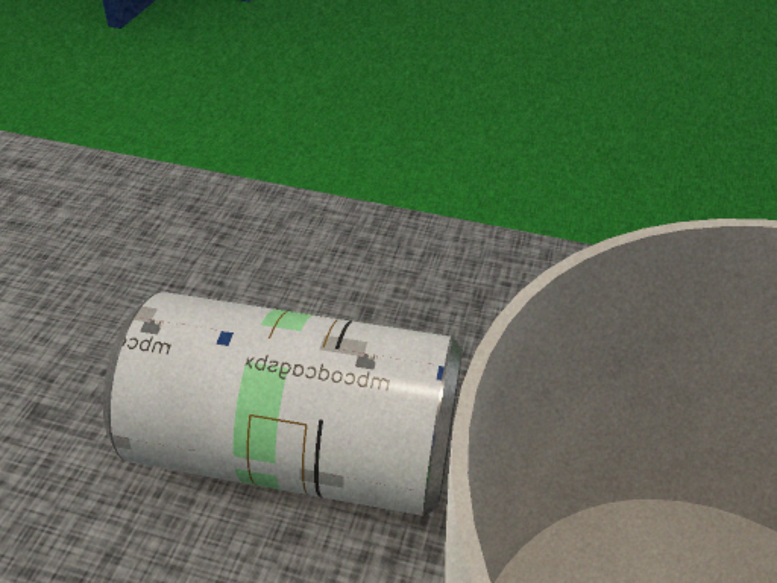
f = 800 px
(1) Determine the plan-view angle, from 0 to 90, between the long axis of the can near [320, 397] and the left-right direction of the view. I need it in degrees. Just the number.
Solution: 11
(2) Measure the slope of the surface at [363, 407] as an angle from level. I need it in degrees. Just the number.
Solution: 36
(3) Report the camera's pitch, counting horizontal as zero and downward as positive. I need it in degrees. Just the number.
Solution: 43
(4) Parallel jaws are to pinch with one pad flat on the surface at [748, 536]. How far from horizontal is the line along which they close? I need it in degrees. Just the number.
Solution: 90
